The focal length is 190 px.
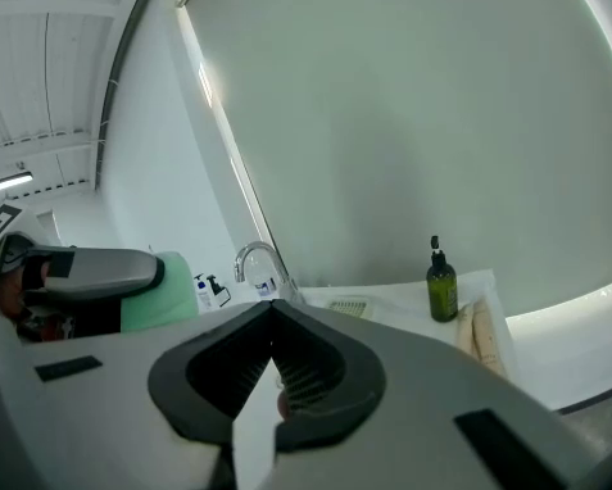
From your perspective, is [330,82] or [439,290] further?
[330,82]

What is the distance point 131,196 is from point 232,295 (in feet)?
4.740

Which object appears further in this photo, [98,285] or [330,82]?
[330,82]

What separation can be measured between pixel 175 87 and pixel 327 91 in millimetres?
692

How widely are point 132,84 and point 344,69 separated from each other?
4.789ft

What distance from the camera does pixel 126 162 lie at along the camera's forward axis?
112.9cm

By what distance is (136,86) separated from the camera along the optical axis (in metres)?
0.712

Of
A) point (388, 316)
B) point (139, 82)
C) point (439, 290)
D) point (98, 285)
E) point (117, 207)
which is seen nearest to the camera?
point (98, 285)

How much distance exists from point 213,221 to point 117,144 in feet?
5.457

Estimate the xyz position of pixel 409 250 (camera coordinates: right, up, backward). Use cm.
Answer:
(34.5, -2.6, -62.9)

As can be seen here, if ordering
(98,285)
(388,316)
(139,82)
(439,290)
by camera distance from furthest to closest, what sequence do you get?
(139,82)
(388,316)
(439,290)
(98,285)

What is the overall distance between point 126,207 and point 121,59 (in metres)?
1.448

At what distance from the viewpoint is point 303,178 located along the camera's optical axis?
0.696 m

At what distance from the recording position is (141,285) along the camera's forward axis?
9.3 centimetres

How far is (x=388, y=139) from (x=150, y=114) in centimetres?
121.4

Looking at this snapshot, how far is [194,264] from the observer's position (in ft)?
3.229

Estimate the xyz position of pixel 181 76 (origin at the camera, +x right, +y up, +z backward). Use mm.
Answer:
(-542, 753, -555)

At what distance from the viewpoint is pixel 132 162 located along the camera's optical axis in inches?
41.21

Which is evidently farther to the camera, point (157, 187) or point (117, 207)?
point (117, 207)

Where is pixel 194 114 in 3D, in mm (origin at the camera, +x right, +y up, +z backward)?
(-464, 547, -617)

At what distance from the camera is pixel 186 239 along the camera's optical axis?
931mm

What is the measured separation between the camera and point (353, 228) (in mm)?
693

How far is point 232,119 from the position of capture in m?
0.719
